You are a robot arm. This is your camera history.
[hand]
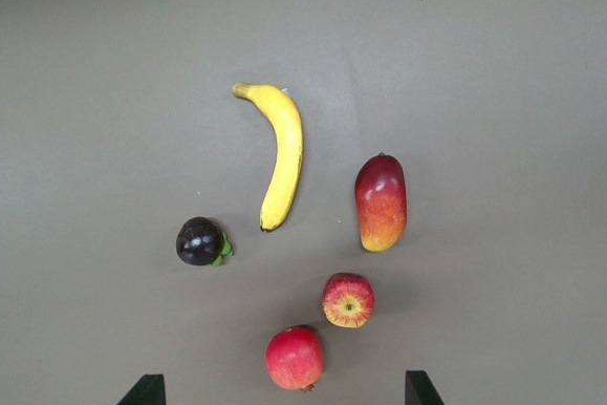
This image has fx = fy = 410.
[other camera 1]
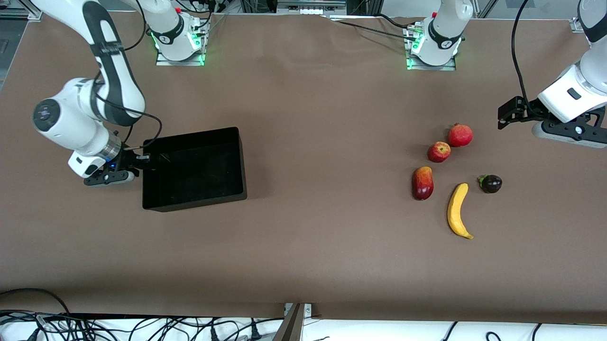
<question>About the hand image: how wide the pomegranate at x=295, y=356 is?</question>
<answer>It's about 0.077 metres across.</answer>
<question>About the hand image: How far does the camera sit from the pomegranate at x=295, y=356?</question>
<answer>I'd estimate 0.513 metres.</answer>
